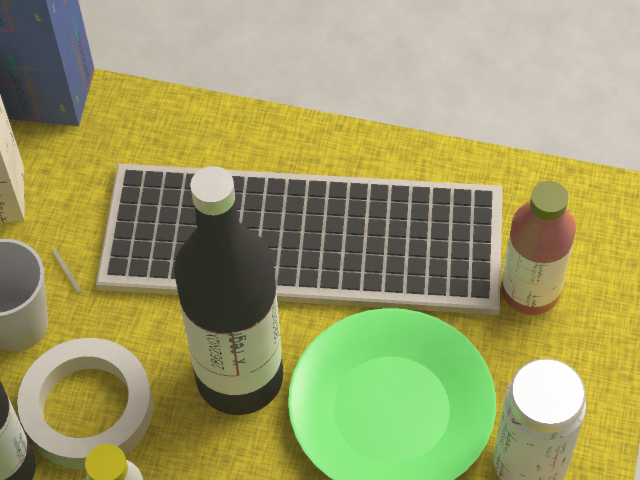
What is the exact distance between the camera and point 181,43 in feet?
7.885

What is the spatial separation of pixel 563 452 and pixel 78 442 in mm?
397

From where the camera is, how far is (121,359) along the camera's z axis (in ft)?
4.274

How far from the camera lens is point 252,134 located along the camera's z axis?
4.762 feet

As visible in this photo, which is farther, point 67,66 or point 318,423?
point 67,66

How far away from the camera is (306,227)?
1.376 metres

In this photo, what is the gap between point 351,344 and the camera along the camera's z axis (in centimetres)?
131.9

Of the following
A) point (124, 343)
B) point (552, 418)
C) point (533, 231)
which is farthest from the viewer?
point (124, 343)

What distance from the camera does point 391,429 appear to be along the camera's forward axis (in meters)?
1.286

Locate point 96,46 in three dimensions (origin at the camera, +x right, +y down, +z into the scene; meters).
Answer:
(-0.352, -0.305, 2.403)

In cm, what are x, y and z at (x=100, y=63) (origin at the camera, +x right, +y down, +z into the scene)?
(-34.4, -27.6, 238.6)

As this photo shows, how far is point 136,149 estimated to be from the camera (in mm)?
1445

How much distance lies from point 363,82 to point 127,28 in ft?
1.278

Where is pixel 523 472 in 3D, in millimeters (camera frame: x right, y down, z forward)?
(162, 185, 1216)

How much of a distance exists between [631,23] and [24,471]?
147.0 cm

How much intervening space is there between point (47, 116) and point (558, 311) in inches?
20.26

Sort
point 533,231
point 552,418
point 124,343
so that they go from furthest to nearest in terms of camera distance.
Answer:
point 124,343 → point 533,231 → point 552,418

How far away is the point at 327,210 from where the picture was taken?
138.5 centimetres

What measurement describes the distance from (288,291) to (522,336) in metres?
0.209

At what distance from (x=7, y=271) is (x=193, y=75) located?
1085mm

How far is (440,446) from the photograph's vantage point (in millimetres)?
1275

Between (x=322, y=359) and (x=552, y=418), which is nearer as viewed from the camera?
(x=552, y=418)
